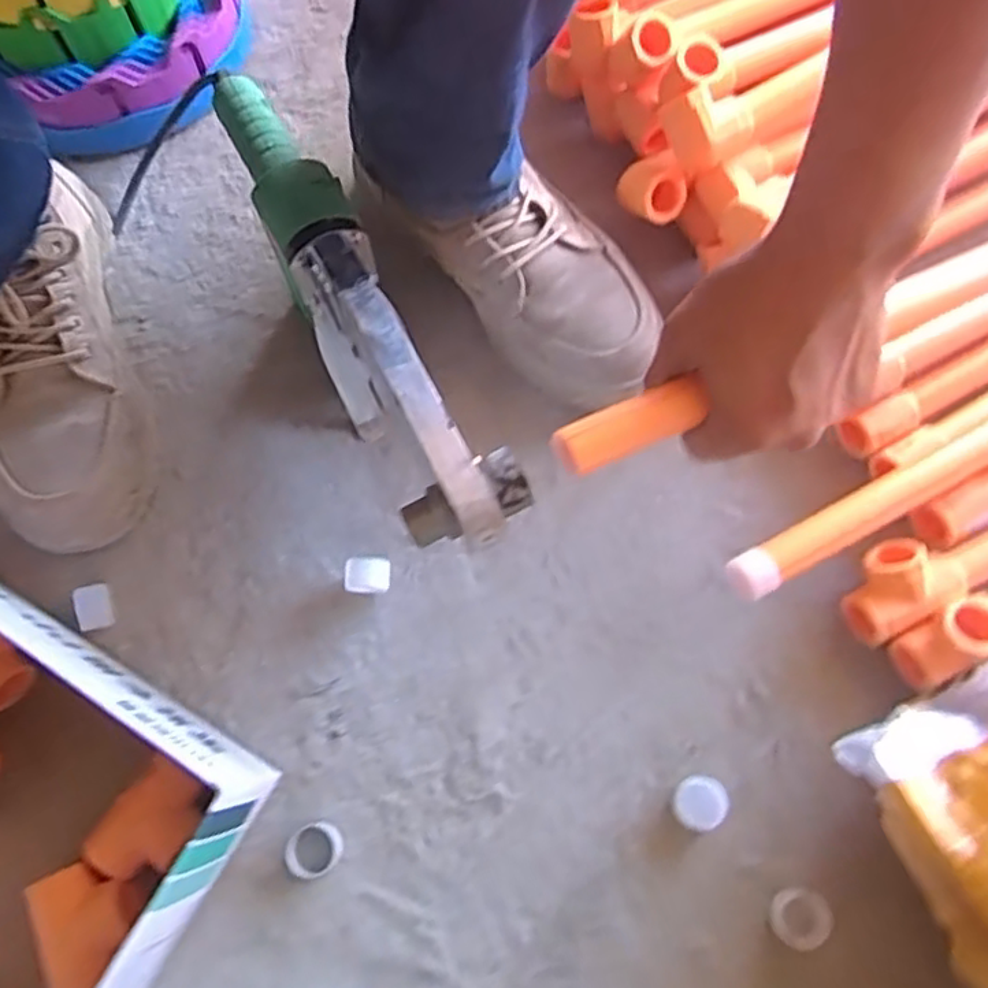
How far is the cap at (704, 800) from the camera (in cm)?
45.4
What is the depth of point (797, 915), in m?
0.435
